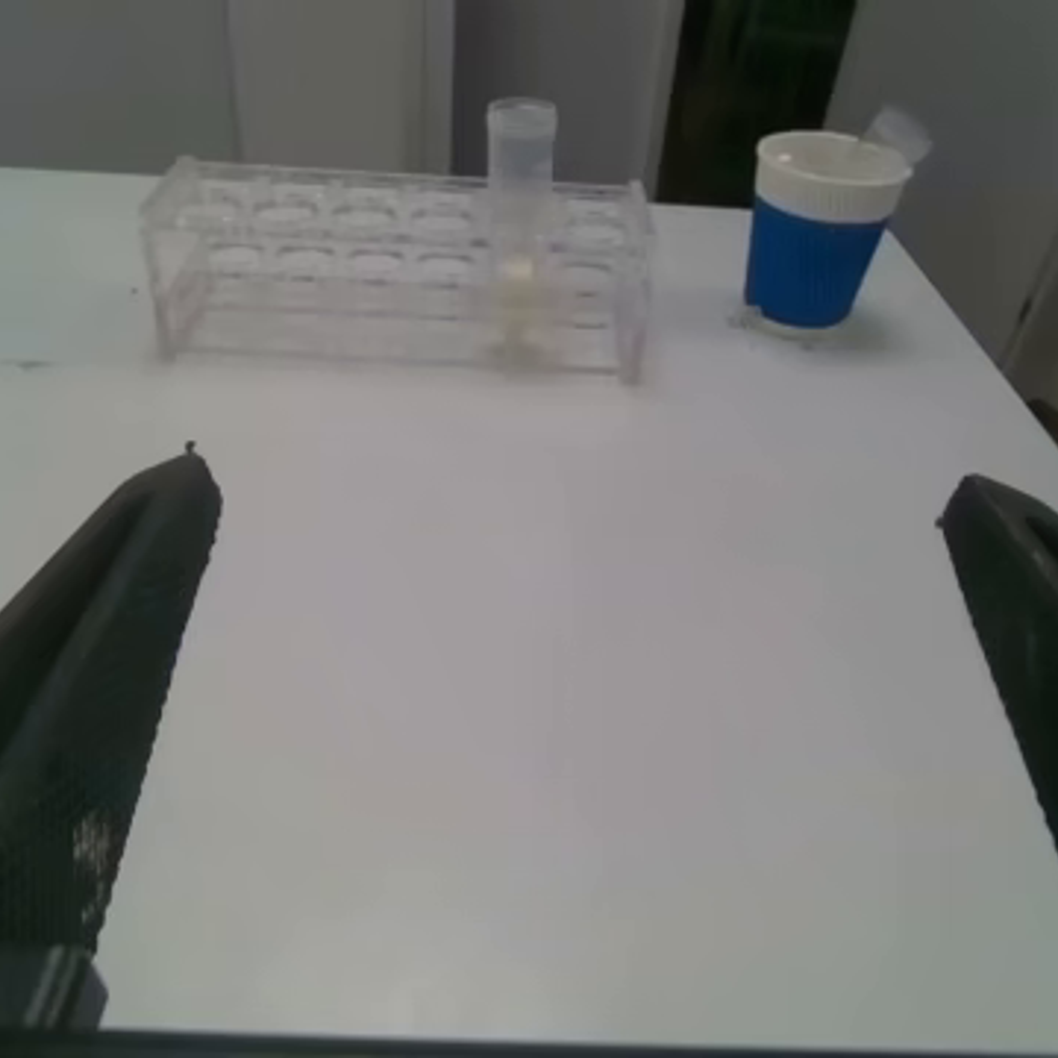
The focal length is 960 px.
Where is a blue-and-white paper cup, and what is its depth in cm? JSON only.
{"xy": [833, 177], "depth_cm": 46.1}
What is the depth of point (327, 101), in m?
1.160
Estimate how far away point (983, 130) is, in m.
1.408
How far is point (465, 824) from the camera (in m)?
0.284
